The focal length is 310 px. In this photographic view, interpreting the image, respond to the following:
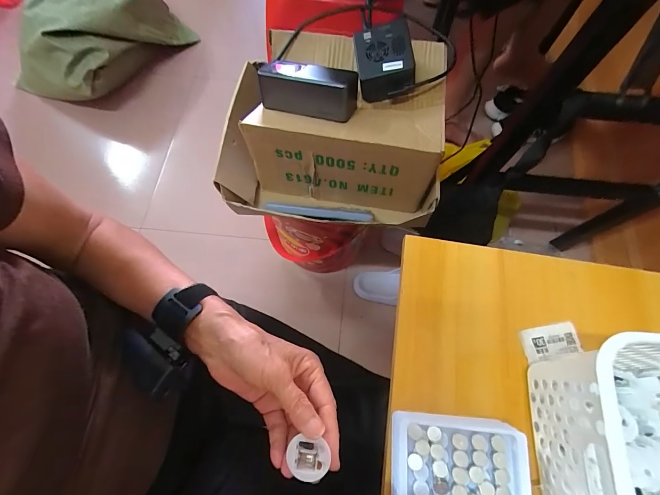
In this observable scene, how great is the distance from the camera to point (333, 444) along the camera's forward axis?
0.235 m

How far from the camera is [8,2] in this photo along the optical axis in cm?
114.4

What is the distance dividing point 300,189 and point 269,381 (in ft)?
1.121

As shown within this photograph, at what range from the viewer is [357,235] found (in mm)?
659

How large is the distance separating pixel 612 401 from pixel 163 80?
51.68 inches

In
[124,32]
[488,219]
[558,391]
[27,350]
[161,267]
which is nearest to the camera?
[27,350]

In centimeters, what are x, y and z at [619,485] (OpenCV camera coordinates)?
(16.2, 13.3, 17.0)

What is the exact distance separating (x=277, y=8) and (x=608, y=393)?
784mm

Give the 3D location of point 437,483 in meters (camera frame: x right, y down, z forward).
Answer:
(0.081, 0.177, 0.230)

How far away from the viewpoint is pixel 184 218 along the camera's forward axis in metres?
1.209

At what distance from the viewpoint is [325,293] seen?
0.857 meters

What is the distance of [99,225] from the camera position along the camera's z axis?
12.16 inches

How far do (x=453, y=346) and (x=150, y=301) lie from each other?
28.8 cm

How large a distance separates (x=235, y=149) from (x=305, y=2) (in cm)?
32.2

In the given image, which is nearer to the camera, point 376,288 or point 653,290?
point 653,290

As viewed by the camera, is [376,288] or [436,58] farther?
[376,288]

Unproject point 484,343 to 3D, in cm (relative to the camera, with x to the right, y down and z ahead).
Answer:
(15.0, 9.3, 29.8)

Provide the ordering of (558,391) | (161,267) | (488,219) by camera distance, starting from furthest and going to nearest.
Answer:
(488,219), (161,267), (558,391)

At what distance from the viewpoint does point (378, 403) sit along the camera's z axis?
0.481 meters

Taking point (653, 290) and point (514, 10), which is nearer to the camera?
point (653, 290)

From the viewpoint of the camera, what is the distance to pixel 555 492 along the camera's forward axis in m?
0.238

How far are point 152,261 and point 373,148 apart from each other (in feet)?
0.917

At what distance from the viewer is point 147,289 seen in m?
0.286
